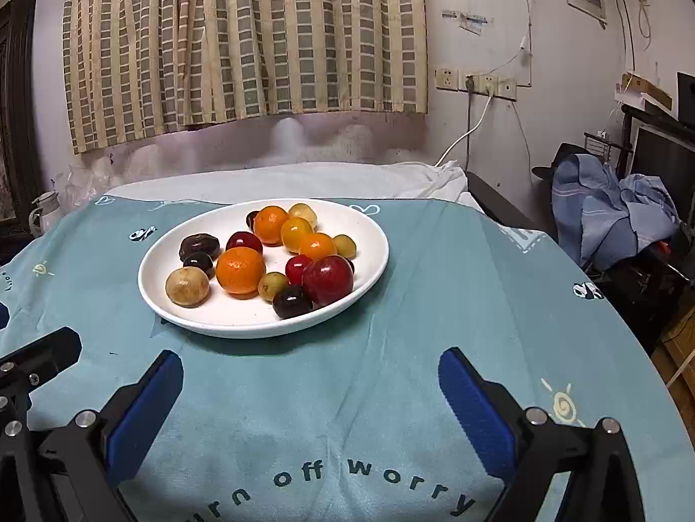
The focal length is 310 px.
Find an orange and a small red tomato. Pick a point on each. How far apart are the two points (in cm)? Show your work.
Orange: pixel (239, 268), depth ≈ 26.9 cm
Small red tomato: pixel (242, 238), depth ≈ 31.1 cm
Gap across the image ≈ 3.1 cm
Depth gap = 31.1 − 26.9 = 4.2 cm
Total distance = √(gap across the image² + depth gap²) = √(3.1² + 4.2²) = 5.2 cm
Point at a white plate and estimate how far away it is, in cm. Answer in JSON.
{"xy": [222, 315], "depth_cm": 26.3}
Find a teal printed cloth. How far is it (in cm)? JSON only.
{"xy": [321, 441], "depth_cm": 16.4}
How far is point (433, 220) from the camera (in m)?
0.358
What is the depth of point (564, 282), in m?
0.261
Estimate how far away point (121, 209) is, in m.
0.534
